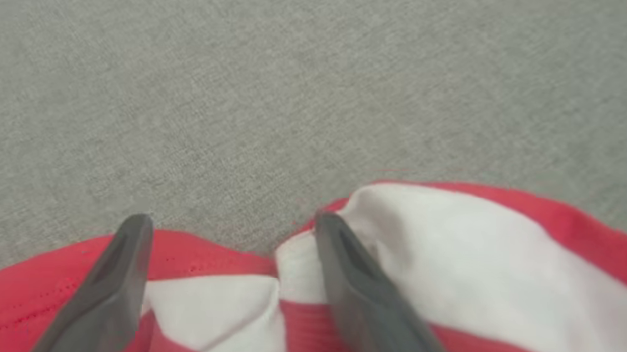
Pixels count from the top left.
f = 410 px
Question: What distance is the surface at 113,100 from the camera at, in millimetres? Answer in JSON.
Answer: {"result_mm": 156}

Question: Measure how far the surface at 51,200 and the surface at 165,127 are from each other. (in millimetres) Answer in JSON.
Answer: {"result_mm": 50}

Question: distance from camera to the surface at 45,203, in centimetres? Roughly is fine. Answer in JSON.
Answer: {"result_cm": 13}

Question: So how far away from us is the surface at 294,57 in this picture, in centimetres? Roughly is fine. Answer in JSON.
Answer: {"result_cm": 18}

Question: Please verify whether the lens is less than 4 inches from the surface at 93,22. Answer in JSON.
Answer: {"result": false}

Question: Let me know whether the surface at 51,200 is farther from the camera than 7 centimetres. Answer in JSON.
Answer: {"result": true}

